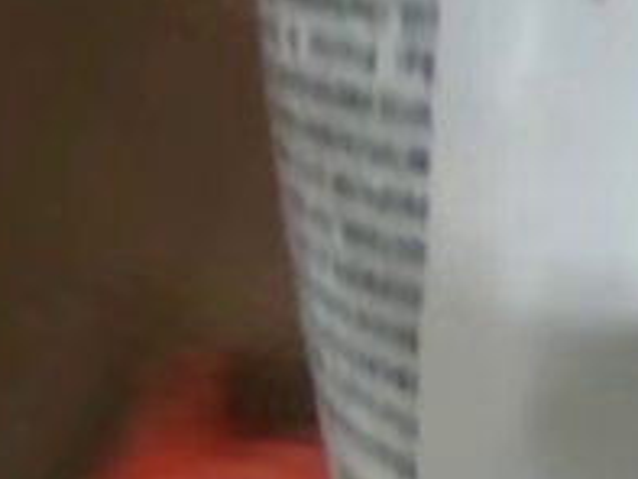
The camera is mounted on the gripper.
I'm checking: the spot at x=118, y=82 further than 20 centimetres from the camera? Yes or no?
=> Yes
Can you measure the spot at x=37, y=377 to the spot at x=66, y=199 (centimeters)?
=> 4.9
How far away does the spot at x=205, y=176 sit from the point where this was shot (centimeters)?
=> 31.7
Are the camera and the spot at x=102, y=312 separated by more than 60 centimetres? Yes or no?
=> No
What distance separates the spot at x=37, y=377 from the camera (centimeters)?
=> 30.6
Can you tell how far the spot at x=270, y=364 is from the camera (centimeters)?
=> 30.9
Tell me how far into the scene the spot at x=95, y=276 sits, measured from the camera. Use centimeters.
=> 31.1
